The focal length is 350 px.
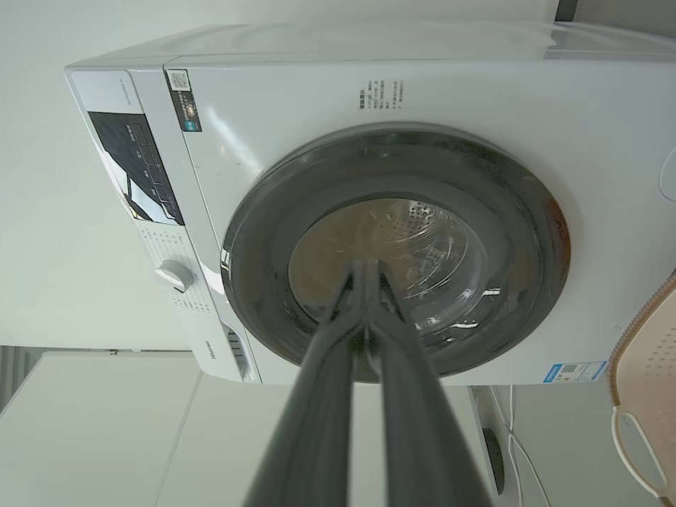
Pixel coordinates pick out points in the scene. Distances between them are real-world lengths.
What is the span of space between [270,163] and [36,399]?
1.611m

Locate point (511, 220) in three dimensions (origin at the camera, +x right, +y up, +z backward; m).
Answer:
(0.215, 0.041, -0.418)

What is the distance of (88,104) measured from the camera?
0.398 metres

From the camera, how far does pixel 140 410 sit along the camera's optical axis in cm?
134.3

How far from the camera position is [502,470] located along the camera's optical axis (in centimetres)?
124.1

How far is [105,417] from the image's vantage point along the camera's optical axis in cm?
132.6

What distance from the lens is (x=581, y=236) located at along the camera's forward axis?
18.12 inches

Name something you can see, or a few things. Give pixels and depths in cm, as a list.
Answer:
- door (264, 282): 50.8 cm

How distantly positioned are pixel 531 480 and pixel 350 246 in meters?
1.040

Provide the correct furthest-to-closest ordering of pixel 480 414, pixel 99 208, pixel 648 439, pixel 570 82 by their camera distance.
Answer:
pixel 480 414 → pixel 99 208 → pixel 648 439 → pixel 570 82

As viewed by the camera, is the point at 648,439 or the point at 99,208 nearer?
the point at 648,439

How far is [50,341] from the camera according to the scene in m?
1.546

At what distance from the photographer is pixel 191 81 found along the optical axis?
0.365 m

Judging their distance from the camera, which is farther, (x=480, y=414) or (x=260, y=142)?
(x=480, y=414)

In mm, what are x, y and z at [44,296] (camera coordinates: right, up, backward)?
(-1135, -164, -1378)

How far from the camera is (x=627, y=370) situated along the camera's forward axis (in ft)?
1.551

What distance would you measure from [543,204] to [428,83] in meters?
0.194

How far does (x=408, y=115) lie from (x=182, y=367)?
4.771 ft
